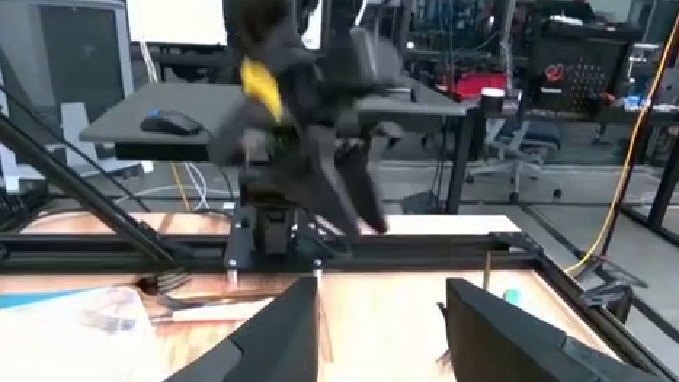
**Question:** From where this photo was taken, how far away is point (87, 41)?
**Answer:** 1.674 m.

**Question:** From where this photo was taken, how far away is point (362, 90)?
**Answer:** 0.348 m.

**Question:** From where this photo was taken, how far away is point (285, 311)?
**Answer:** 0.085 m.

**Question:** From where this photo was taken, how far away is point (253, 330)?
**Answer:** 0.076 m.

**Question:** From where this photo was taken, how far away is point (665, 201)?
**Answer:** 2.857 m.

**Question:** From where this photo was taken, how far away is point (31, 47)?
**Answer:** 1.613 m.

